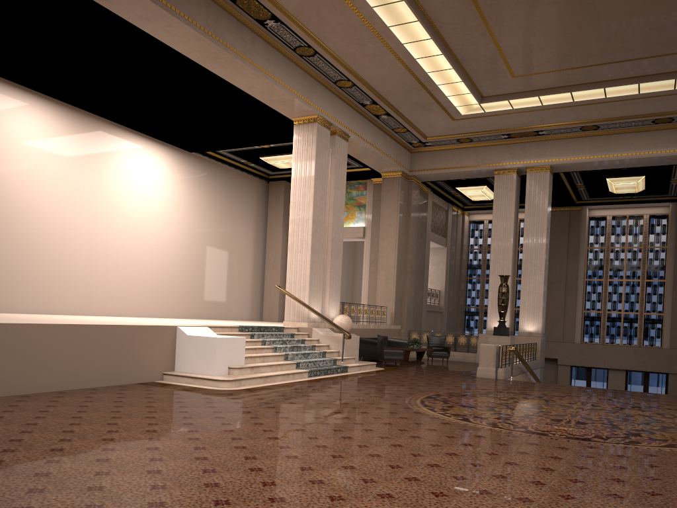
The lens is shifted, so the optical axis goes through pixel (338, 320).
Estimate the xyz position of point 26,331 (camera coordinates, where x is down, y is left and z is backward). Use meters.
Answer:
(0.15, 4.24, -7.92)

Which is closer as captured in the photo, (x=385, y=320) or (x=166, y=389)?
(x=166, y=389)

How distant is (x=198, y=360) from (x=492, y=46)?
9.37m

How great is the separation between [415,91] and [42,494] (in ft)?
46.5

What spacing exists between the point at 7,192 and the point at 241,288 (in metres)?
9.16

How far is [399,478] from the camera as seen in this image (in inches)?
183

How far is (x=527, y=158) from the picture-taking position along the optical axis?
18456 millimetres

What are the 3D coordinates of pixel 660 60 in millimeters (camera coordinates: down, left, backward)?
(-5897, -7288, -13197)

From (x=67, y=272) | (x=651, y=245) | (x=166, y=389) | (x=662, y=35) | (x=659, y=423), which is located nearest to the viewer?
(x=659, y=423)

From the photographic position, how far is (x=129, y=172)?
1668 cm

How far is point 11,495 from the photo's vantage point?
377 cm

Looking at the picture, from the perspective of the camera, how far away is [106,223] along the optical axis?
16061mm

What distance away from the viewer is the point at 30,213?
14081 mm

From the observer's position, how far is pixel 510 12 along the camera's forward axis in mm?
11483

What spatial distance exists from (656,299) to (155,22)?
21068 mm

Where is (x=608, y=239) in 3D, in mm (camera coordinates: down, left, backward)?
(-3392, -11208, -24172)

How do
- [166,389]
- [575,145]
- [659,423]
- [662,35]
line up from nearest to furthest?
[659,423]
[166,389]
[662,35]
[575,145]

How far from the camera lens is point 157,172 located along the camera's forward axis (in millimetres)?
17610

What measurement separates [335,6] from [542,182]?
9758 mm

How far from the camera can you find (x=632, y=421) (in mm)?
8265

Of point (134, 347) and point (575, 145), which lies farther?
point (575, 145)

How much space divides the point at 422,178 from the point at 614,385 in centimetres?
1140
